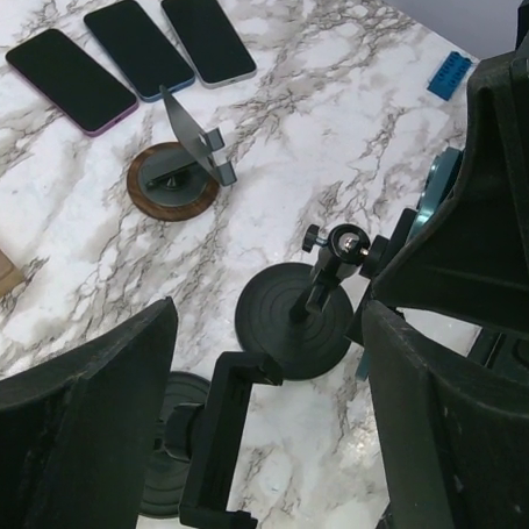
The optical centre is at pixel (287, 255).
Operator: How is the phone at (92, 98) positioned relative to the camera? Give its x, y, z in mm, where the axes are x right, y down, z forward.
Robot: (-214, -172, 494)
